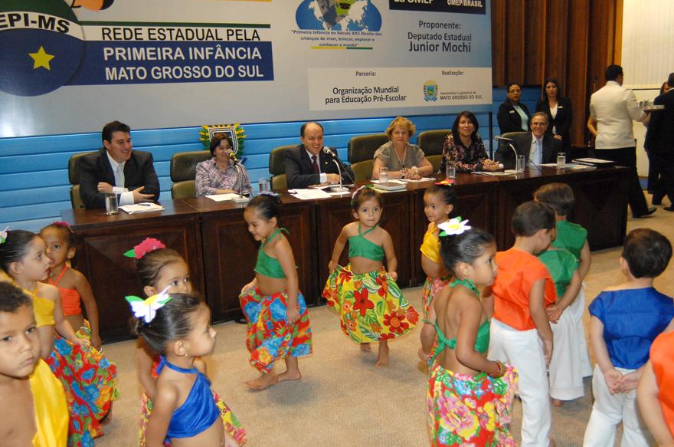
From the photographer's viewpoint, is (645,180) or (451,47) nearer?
(451,47)

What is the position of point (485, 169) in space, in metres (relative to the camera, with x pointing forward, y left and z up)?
(5.39, -1.31, 0.47)

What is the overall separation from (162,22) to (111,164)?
1.94 metres

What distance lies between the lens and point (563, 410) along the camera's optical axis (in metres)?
2.86

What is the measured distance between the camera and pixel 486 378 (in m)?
2.00

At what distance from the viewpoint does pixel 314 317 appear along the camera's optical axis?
4277 millimetres

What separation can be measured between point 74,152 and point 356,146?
2.71 m

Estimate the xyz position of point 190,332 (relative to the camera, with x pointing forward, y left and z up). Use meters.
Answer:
(1.64, 0.39, -0.29)

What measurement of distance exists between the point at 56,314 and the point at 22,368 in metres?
1.02

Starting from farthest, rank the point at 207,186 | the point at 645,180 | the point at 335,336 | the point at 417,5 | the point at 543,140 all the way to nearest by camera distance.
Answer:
the point at 645,180 > the point at 417,5 > the point at 543,140 > the point at 207,186 > the point at 335,336

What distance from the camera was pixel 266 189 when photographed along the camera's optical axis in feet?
14.4

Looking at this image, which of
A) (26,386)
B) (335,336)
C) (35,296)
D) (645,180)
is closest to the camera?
(26,386)

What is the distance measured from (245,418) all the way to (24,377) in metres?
1.46

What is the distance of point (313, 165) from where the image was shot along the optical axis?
4.97 metres

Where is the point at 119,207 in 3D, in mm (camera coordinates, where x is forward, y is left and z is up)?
(4289, 1511, 111)

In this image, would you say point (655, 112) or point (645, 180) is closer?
point (655, 112)

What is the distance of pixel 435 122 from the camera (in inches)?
294

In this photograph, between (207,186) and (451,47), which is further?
(451,47)

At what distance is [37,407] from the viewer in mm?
1605

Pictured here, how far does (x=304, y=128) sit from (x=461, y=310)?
3213 mm

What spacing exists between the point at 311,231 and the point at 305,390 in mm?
1404

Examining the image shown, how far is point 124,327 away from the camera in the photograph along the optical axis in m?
3.97

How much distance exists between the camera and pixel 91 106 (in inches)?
223
